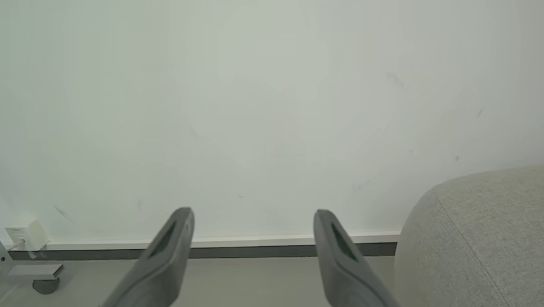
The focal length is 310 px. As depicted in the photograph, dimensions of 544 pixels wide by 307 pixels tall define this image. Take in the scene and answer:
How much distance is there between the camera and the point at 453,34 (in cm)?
56.2

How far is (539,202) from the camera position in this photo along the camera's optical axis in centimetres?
32.1

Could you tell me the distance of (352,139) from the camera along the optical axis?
65.5 cm

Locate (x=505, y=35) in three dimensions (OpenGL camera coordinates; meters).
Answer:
(0.397, 0.200, -0.552)

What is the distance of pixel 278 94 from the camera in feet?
2.094

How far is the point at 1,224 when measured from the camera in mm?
886

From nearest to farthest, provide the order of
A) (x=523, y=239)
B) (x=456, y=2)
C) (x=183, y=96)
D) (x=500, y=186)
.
(x=523, y=239), (x=500, y=186), (x=456, y=2), (x=183, y=96)

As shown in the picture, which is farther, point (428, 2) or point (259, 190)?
point (259, 190)

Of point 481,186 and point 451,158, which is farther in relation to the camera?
point 451,158

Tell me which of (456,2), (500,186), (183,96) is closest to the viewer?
(500,186)

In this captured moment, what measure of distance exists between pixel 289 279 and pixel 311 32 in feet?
1.783

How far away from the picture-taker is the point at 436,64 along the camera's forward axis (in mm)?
583

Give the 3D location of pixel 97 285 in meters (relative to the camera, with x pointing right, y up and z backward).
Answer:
(-0.489, -0.364, -0.778)

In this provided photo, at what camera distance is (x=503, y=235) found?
300 mm

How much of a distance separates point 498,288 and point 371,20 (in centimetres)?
46.7

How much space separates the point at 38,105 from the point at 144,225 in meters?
0.388

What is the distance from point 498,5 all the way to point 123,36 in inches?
26.70

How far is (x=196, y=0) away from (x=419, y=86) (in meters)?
0.442

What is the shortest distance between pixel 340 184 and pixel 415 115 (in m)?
0.206

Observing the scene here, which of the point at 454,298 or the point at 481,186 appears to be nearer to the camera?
the point at 454,298

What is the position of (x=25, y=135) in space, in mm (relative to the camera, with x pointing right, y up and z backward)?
(-630, 50, -749)

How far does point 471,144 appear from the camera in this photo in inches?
24.72

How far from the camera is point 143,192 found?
0.771 m
